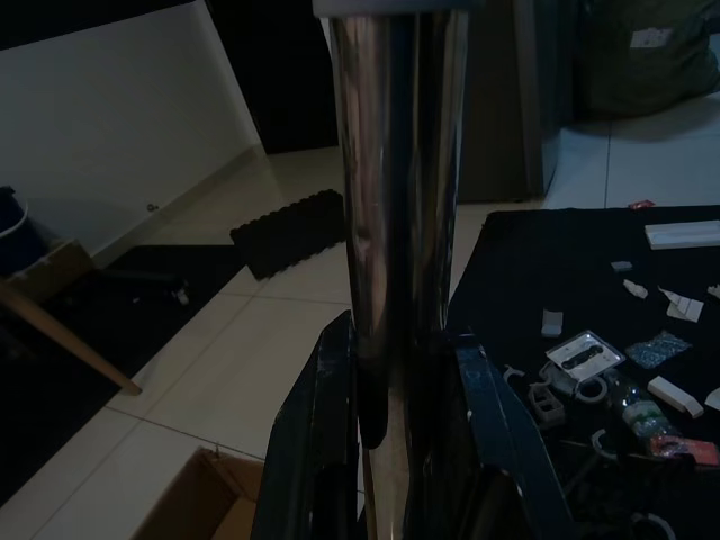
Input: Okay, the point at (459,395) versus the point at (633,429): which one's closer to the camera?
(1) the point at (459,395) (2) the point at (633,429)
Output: (1) the point at (459,395)
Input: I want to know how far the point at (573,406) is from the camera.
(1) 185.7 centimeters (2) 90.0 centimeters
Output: (2) 90.0 centimeters
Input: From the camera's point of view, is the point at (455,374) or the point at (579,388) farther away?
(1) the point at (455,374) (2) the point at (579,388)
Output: (2) the point at (579,388)
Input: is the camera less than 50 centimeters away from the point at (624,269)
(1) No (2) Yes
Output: (1) No
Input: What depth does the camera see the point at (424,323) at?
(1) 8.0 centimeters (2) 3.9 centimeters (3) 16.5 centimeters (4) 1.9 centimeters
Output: (1) 8.0 centimeters
